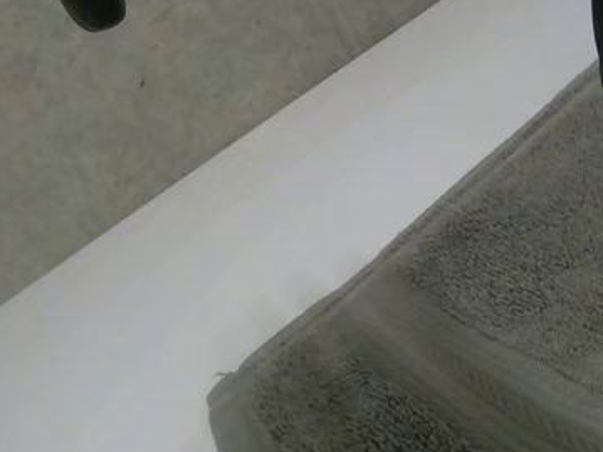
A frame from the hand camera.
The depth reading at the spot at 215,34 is 25.9 inches.
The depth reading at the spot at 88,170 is 26.0 inches.
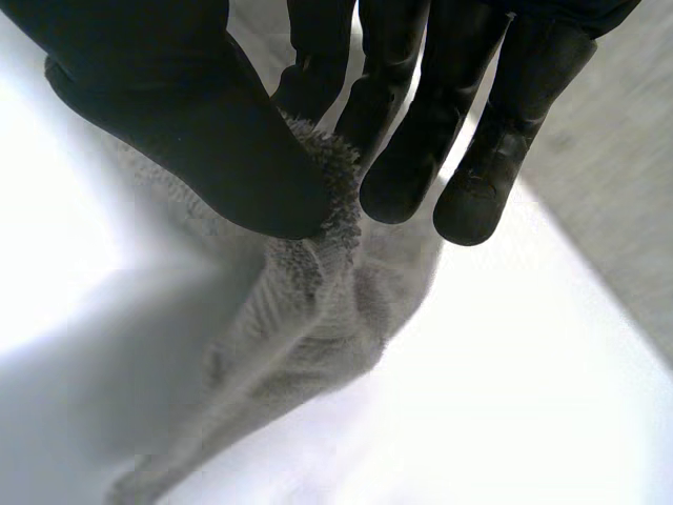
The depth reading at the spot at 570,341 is 18.7 inches.
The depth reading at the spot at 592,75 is 20.7 inches.
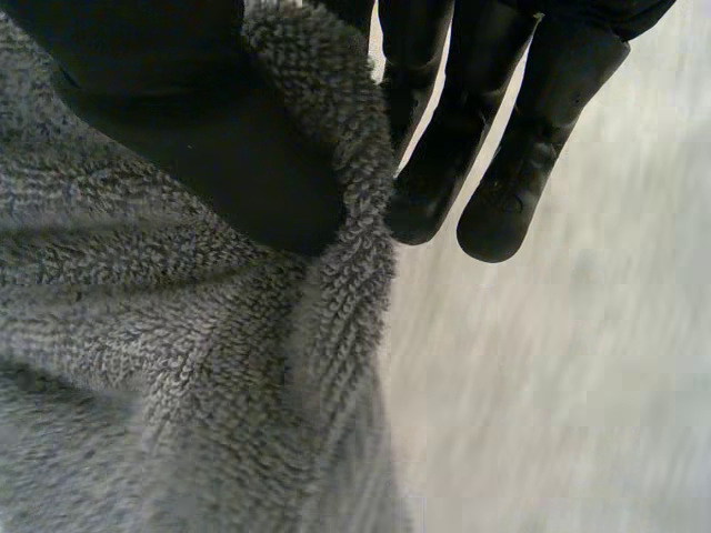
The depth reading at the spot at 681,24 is 20.7 inches.
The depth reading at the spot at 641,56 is 21.1 inches.
